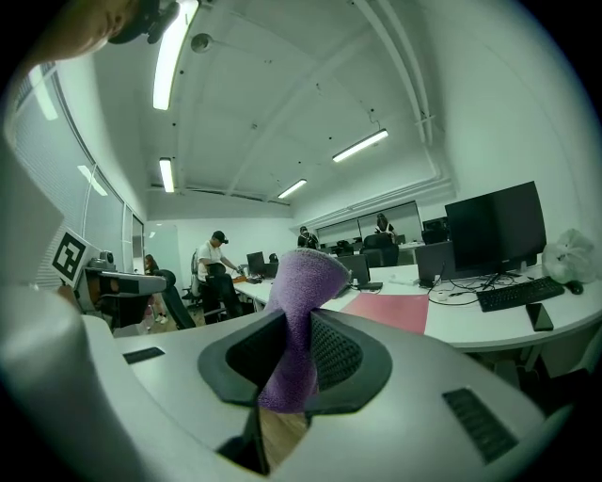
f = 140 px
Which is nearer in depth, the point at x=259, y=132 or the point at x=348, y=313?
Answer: The point at x=348, y=313.
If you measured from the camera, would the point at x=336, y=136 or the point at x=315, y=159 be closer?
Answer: The point at x=336, y=136.
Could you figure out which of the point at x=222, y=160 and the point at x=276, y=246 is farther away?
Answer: The point at x=276, y=246.
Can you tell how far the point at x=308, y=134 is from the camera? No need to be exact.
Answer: 2.6 m.
